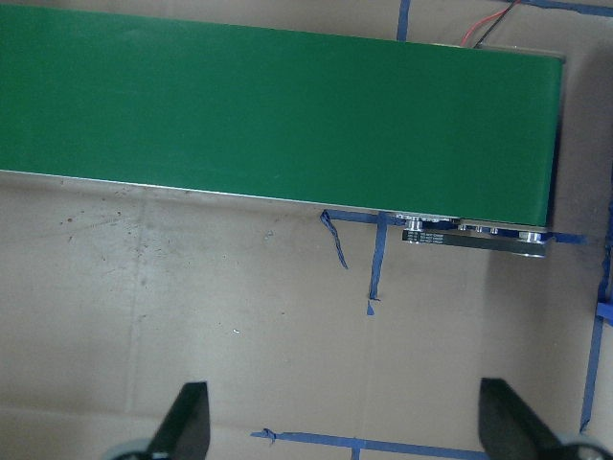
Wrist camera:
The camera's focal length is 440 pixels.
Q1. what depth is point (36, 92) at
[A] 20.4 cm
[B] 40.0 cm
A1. [B] 40.0 cm

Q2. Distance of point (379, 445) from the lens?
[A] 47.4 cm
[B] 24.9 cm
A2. [A] 47.4 cm

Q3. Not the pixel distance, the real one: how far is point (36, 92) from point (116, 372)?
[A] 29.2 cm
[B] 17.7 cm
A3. [A] 29.2 cm

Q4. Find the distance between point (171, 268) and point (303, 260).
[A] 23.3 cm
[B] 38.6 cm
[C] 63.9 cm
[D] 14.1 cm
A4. [D] 14.1 cm

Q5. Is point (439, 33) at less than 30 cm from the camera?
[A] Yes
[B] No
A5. [B] No

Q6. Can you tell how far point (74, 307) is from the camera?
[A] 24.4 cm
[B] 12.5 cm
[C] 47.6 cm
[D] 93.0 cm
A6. [C] 47.6 cm

